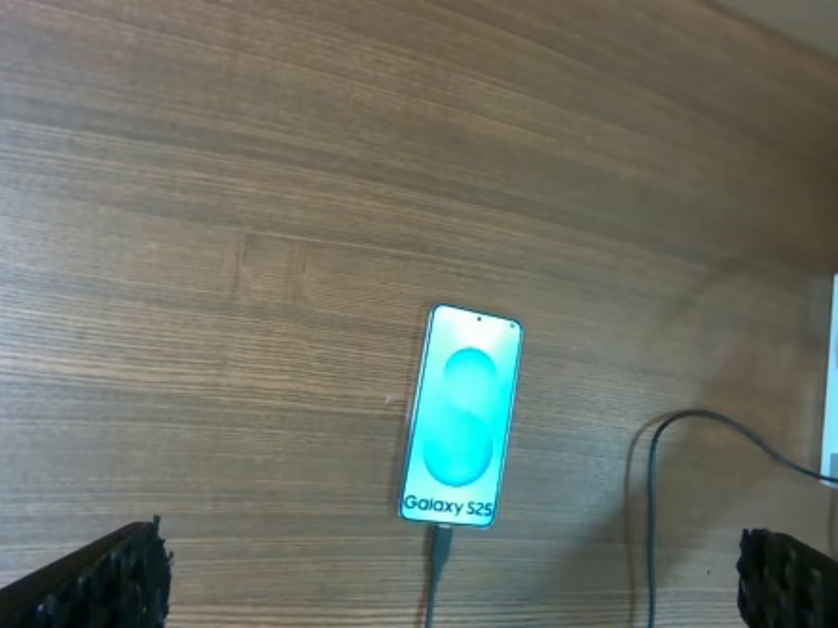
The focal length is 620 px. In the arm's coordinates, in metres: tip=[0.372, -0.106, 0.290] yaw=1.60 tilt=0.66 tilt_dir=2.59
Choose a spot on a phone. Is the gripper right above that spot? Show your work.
Phone: at (474, 340)
Going straight down, the gripper lands at: (267, 433)
Offset right in the image ≈ 0.135 m
Offset up in the image ≈ 0.061 m
Image right, in the arm's axes = (cos(yaw), sin(yaw)) = (cos(1.60), sin(1.60)) = (-0.029, 1.000)
Image up, in the arm's axes = (-sin(yaw), cos(yaw)) = (-1.000, -0.029)
Move = offset right × image right + offset up × image up = 0.135 × (-0.029, 1.000) + 0.061 × (-1.000, -0.029) = (-0.065, 0.133) m
Target = tip + move = (0.372, -0.106) + (-0.065, 0.133) = (0.307, 0.027) m
Distance to move = √((-0.065)² + 0.133²) = 0.148 m
Lined up (within 0.02 m)? 0.148 ≥ 0.02, so no
